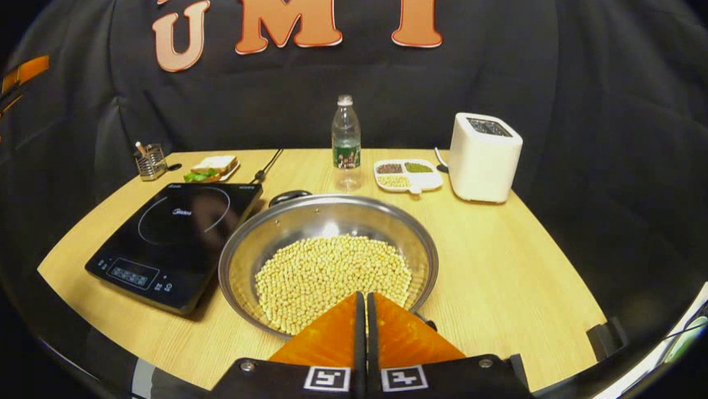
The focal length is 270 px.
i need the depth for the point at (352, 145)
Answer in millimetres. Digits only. 514
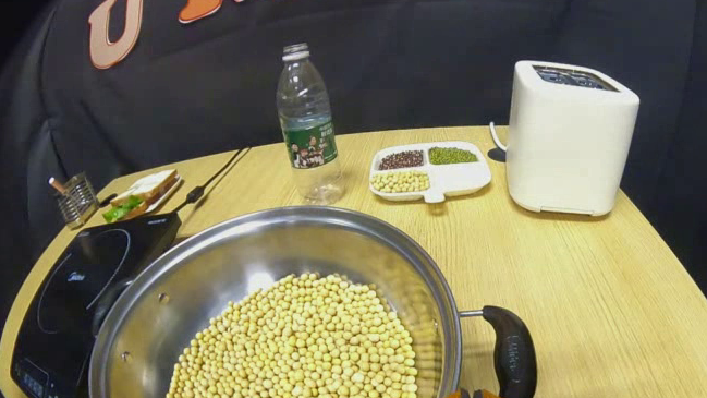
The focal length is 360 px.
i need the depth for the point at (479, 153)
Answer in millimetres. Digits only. 476
